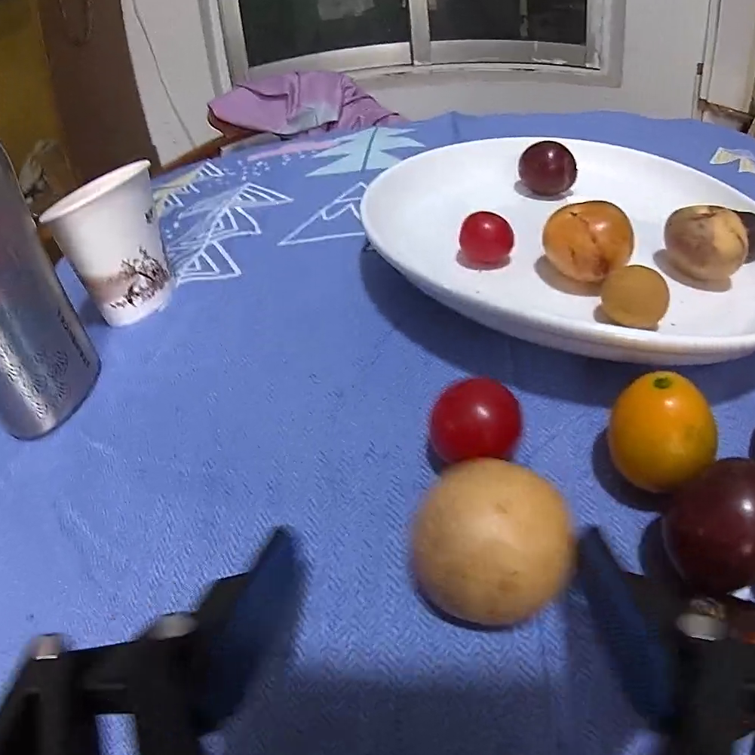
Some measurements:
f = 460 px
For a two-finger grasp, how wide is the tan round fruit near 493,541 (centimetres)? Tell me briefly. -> About 4.1 centimetres, judging by the image.
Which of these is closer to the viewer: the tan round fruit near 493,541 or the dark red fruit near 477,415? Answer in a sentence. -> The tan round fruit is nearer.
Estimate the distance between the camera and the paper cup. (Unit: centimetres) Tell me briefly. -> Somewhere near 18.6 centimetres.
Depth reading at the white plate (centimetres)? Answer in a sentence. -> Its depth is about 25.0 centimetres.
